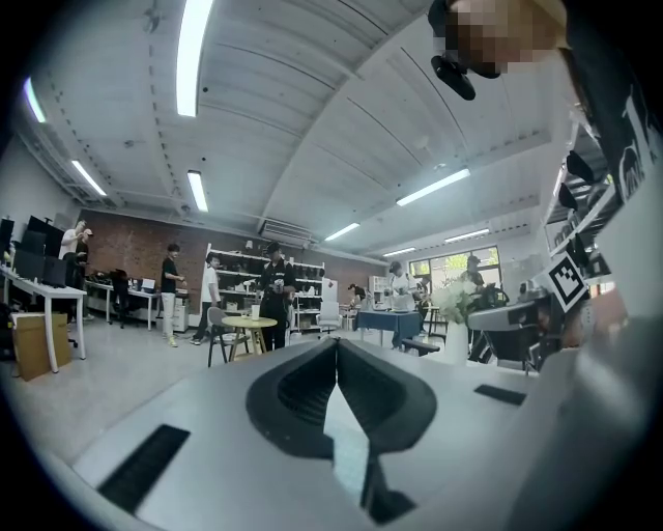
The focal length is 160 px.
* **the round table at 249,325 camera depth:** 1330 millimetres
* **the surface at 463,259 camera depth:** 4215 millimetres
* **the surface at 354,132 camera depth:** 1560 millimetres
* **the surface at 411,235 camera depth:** 4490 millimetres
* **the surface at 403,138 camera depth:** 1571 millimetres
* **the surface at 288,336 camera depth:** 3541 millimetres
